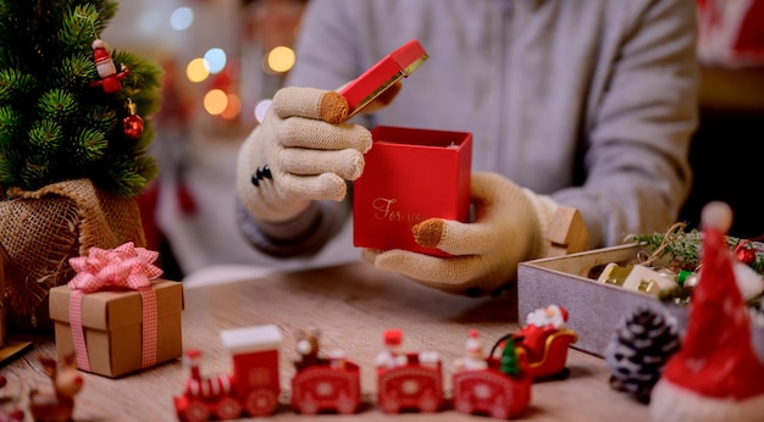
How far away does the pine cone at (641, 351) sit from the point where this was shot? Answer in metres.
0.795 m

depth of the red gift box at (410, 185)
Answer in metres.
0.943 m

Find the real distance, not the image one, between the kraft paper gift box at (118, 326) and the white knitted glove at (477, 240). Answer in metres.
0.294 m

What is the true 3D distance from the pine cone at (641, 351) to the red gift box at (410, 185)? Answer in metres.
0.241 m

